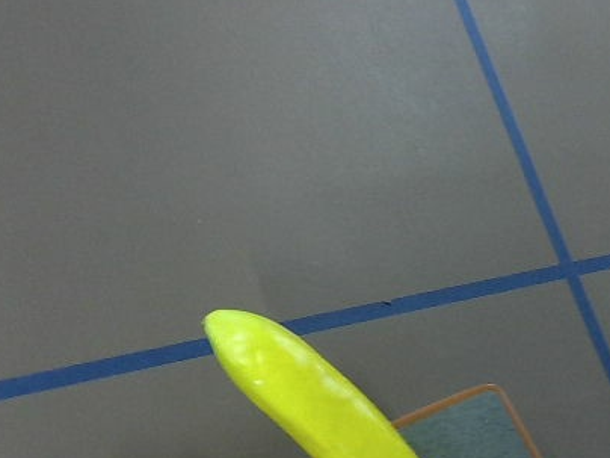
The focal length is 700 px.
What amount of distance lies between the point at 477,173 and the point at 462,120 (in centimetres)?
3.9

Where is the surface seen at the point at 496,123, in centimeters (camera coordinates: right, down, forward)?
(12.6, -7.0, 46.7)

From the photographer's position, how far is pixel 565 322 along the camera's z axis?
0.42 meters

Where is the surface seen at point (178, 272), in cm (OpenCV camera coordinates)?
(-7.2, 2.5, 40.0)

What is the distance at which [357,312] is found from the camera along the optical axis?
40.3cm

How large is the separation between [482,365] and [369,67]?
8.18 inches

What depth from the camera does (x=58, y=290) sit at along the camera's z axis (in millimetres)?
387

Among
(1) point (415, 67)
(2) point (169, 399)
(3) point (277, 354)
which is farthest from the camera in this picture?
(1) point (415, 67)

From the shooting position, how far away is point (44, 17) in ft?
1.49

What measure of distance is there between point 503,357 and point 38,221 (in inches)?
10.94

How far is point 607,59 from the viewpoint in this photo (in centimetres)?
50.0

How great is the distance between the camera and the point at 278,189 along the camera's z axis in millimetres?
428

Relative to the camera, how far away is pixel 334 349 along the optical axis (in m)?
0.39

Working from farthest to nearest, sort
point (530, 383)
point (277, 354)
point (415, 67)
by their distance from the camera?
1. point (415, 67)
2. point (530, 383)
3. point (277, 354)

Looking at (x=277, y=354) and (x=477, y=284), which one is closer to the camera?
(x=277, y=354)

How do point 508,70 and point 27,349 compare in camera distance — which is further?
point 508,70

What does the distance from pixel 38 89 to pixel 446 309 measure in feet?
0.91

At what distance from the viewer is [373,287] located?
1.345ft

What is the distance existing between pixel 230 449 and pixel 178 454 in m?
0.03

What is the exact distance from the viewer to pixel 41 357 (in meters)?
0.37

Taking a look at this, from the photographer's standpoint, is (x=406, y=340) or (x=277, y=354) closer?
(x=277, y=354)

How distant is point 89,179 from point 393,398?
0.22m

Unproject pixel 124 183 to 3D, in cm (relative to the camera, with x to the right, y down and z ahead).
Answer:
(-10.6, -2.6, 41.7)
